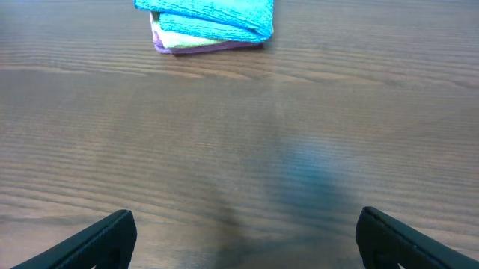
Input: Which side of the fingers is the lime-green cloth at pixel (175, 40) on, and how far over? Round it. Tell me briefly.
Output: Approximately 8 centimetres to the left.
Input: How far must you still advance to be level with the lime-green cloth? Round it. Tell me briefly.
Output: Close to 24 centimetres.
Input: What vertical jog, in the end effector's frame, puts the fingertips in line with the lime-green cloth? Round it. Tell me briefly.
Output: 5 centimetres up in the wrist view.
